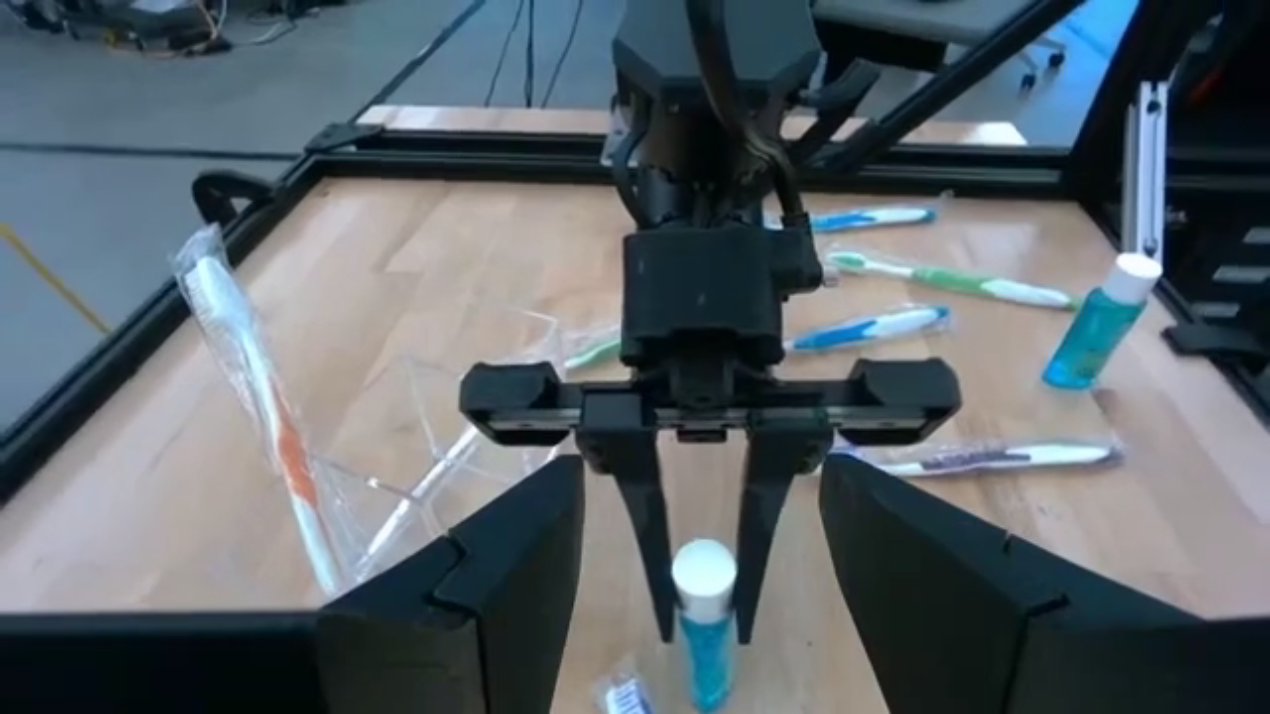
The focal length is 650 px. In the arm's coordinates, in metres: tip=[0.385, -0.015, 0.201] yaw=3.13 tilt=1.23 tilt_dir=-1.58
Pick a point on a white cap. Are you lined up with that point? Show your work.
White cap: at (699, 599)
Where the gripper would land if lowered vertically: below the image
Offset right in the image ≈ 0.011 m
Offset up in the image ≈ 0.043 m
Image right, in the arm's axes = (cos(yaw), sin(yaw)) = (cos(3.13), sin(3.13)) = (-1.000, 0.012)
Image up, in the arm's axes = (-sin(yaw), cos(yaw)) = (-0.012, -1.000)
Move = offset right × image right + offset up × image up = 0.011 × (-1.000, 0.012) + 0.043 × (-0.012, -1.000) = (-0.012, -0.043) m
Goal = tip + move = (0.385, -0.015) + (-0.012, -0.043) = (0.373, -0.058) m
Distance to move = √((-0.012)² + (-0.043)²) = 0.045 m
Lined up (within 0.02 m)? 0.045 ≥ 0.02, so no
